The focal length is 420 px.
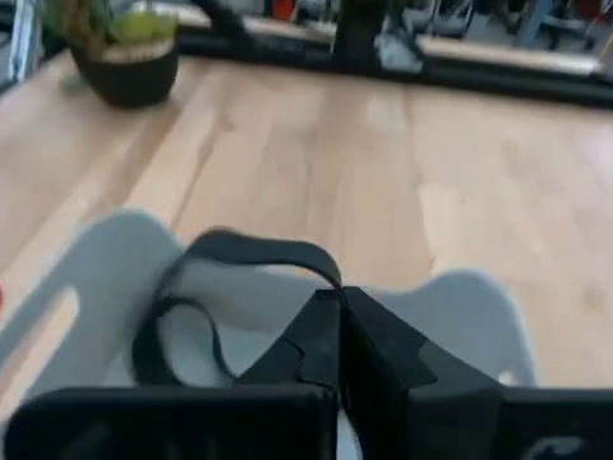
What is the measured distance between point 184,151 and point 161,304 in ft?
0.610

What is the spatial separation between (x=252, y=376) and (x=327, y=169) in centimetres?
32.1

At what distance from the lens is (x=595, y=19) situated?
3.211 meters

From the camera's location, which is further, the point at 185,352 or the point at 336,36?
the point at 336,36

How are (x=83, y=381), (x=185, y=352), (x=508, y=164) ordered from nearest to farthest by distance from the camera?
(x=83, y=381) → (x=185, y=352) → (x=508, y=164)

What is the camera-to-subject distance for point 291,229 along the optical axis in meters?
0.312

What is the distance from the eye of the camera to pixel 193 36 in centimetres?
51.0

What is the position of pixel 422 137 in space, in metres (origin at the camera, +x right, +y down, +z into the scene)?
(0.119, -0.095, 0.429)

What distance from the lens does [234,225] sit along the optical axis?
1.011ft

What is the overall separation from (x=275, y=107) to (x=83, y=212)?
226 mm

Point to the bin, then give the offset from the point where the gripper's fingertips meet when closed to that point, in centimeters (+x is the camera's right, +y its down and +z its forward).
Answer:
[161, 339], offset (-8.6, 4.0, 11.1)

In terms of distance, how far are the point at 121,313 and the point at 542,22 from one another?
2.546 m

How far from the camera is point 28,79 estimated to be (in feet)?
1.425

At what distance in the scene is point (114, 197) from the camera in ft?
1.040

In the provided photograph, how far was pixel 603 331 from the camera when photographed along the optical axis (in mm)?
273

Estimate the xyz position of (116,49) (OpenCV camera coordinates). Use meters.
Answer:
(-0.174, -0.165, 0.373)

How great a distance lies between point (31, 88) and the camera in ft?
1.385

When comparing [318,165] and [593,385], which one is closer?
[593,385]
